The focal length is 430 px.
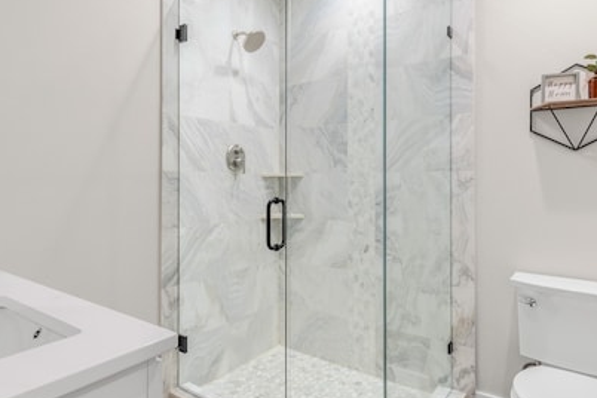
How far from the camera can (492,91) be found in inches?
91.5

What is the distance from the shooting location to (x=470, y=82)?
7.76ft

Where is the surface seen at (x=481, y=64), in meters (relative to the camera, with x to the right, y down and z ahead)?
(0.96, -0.72, 2.35)

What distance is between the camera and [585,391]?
1779 mm

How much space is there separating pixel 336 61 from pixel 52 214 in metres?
1.63

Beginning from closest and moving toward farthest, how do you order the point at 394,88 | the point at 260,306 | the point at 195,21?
the point at 394,88 → the point at 195,21 → the point at 260,306

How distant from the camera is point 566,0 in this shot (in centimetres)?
214

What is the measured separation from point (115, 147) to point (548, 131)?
2.06 meters

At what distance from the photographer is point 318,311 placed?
2.45m

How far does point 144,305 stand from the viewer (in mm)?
2051

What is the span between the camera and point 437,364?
7.65ft

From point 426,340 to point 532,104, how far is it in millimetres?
1271

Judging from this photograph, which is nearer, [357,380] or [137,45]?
[137,45]

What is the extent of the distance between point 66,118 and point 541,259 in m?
2.29

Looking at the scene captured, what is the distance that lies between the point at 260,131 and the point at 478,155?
1.21 m

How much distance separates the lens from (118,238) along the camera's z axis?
1.91 metres

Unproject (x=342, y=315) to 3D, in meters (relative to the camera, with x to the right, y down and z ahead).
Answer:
(0.23, 0.64, 2.44)

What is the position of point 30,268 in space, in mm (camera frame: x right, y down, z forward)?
(-1026, 263, 1557)

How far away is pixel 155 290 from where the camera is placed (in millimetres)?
2112

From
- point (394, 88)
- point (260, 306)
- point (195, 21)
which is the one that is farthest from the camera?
point (260, 306)

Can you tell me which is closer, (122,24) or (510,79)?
(122,24)

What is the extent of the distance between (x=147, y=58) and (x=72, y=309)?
1.44 meters
